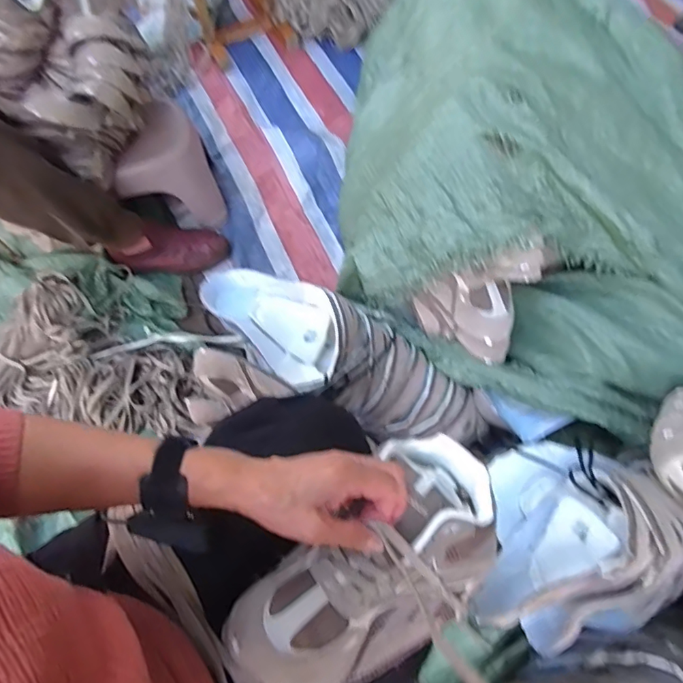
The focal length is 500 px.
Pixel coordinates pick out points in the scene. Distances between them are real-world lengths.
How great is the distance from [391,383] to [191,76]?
1.042m

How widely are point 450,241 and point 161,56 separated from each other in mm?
1127

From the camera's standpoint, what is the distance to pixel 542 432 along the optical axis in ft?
2.499

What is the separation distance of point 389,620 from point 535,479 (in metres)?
0.355

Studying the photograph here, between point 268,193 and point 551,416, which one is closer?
point 551,416

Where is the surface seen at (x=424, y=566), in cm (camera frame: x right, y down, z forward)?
(6.9, 18.6, 40.7)

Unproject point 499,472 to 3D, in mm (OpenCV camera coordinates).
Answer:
(216, 181, 679)

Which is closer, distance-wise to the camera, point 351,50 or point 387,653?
point 387,653

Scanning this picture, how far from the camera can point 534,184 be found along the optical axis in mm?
687

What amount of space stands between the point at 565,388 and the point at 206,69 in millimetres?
1177

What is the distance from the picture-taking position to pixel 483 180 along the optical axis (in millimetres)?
686

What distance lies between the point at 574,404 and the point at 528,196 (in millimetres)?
302

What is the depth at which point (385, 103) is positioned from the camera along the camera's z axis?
0.910 meters

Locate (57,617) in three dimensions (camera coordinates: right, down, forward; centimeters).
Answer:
(-14.7, 14.4, 25.7)

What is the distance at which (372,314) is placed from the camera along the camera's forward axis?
2.697 feet

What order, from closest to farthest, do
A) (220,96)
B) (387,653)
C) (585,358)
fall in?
(387,653)
(585,358)
(220,96)

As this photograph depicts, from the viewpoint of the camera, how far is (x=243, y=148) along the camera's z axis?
3.923ft

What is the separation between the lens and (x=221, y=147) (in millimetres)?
1221

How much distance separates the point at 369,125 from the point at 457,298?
1.302 ft

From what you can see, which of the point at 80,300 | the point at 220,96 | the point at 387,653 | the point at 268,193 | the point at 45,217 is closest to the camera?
the point at 387,653

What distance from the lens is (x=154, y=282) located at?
1.034 m

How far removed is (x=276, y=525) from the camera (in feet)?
1.211

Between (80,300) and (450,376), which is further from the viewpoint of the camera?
(80,300)
